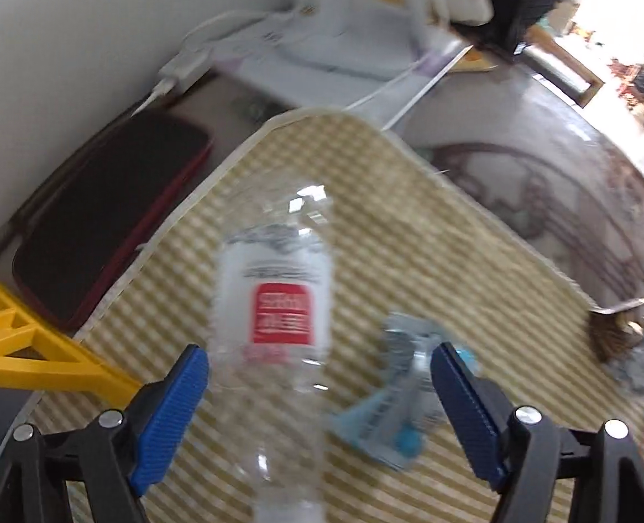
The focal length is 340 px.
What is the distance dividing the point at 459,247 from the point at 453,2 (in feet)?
1.366

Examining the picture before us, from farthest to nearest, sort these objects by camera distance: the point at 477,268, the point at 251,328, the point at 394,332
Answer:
the point at 477,268
the point at 394,332
the point at 251,328

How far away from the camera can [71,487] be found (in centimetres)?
12.0

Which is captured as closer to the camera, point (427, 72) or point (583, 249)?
point (583, 249)

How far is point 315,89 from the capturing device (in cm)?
26.9

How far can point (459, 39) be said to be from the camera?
1.217 feet

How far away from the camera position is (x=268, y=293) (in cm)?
12.8

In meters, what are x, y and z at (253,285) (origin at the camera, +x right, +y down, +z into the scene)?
(-0.026, 0.009, 0.129)

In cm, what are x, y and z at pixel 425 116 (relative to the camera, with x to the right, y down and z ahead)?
(9.7, -13.7, 29.0)

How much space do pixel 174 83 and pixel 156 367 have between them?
0.228 metres

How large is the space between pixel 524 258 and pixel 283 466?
229 millimetres

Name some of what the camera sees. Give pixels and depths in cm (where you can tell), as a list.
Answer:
- striped mat [379, 221]: 22.2 cm
- crumpled blue-grey wrapper [396, 409]: 14.2 cm
- dark red case [103, 221]: 18.0 cm
- clear plastic bottle [277, 354]

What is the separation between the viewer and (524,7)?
435 mm

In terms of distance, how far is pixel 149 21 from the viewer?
19.9cm

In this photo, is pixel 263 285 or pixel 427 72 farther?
pixel 427 72

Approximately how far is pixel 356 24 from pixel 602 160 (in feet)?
1.285

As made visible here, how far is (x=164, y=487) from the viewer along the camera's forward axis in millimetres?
135

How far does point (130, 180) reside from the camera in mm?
194
